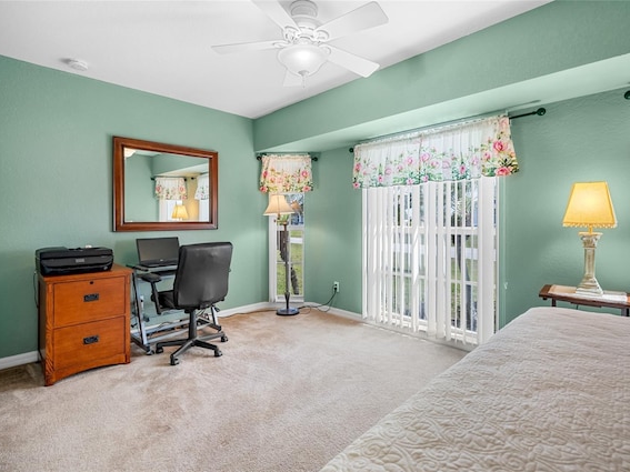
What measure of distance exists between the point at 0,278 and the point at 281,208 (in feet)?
8.52

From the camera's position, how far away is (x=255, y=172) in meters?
4.35

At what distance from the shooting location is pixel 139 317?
3.07m

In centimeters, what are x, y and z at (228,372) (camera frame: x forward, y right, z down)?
(254, -66, 105)

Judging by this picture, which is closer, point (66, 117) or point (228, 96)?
point (66, 117)

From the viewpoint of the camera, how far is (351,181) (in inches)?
153

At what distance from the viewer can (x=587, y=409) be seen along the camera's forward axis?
2.73 ft

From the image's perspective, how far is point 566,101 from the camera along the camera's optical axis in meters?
2.37

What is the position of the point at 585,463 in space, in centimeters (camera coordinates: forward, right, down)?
(64, 55, 46)

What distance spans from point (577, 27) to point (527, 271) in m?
1.70

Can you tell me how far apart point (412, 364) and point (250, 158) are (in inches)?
123

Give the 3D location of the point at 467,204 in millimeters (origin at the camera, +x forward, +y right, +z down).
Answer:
(2889, 1379, -281)

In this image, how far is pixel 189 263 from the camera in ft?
8.82

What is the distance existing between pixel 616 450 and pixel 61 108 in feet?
13.1

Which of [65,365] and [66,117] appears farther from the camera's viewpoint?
[66,117]

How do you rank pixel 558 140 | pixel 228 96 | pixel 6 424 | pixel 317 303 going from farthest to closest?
pixel 317 303, pixel 228 96, pixel 558 140, pixel 6 424

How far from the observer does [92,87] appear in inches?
122

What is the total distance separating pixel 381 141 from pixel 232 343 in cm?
251

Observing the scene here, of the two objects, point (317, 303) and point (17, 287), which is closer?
point (17, 287)

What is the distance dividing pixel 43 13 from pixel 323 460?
3.12 m

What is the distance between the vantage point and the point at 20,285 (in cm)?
282

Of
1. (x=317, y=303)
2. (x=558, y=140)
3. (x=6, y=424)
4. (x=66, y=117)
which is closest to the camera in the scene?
(x=6, y=424)

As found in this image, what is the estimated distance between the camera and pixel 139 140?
3372mm
